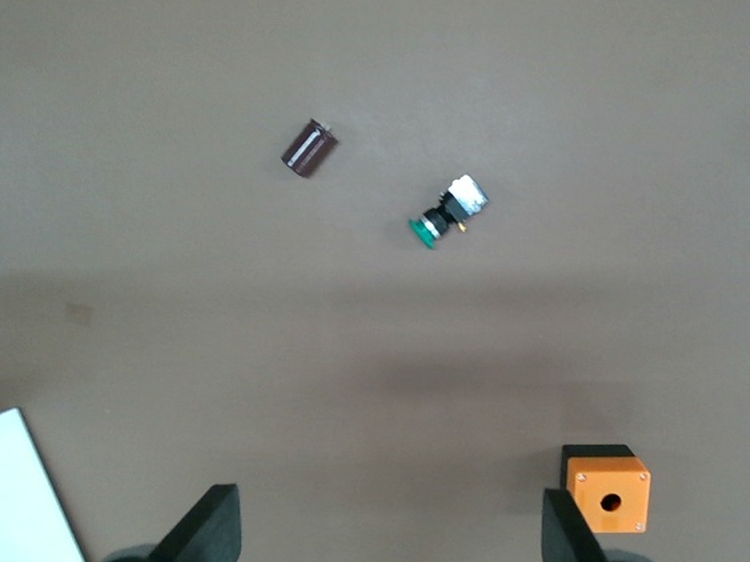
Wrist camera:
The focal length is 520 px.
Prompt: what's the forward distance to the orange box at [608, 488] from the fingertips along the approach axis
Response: 0.353 m

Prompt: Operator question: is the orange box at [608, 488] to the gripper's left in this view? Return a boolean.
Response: False

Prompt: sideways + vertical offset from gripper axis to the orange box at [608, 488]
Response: 0.200 m to the right and 0.167 m down

